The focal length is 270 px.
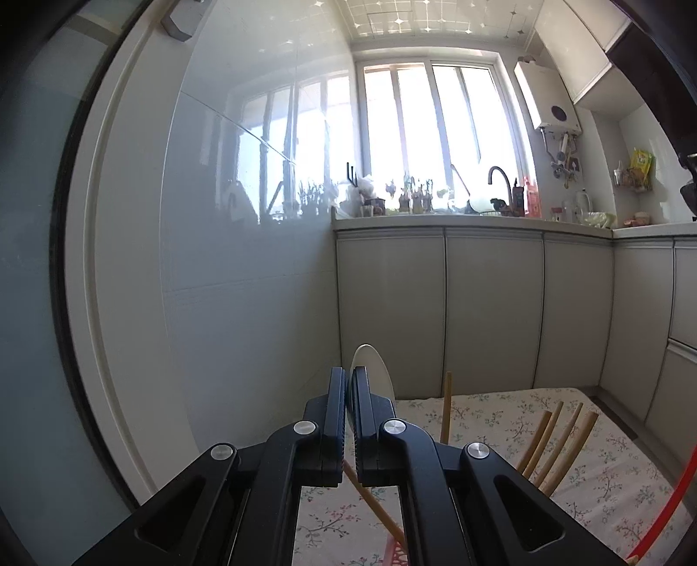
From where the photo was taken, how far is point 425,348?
0.975m

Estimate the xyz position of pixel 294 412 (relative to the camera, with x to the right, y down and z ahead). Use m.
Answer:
(-0.144, 0.278, 0.652)

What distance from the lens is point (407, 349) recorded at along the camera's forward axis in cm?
99.2

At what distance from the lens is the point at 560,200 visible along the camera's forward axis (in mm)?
1162

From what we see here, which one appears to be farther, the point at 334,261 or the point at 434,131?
the point at 434,131

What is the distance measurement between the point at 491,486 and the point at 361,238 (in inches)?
38.02

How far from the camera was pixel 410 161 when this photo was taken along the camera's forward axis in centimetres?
148.8

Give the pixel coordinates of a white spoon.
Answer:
(370, 366)

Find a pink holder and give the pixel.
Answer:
[397,551]

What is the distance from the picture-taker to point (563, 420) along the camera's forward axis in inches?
14.57

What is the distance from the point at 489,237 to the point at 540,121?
108.2 centimetres

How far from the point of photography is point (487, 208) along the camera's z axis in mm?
1190

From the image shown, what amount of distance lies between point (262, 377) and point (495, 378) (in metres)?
0.872

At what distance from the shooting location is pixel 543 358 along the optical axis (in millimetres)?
865

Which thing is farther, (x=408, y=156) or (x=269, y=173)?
(x=408, y=156)

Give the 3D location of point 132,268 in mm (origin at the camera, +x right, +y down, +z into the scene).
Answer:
(-139, -24, 129)

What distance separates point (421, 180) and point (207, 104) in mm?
1413

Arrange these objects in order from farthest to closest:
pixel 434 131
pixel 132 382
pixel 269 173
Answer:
pixel 434 131, pixel 269 173, pixel 132 382

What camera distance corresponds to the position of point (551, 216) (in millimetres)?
1202
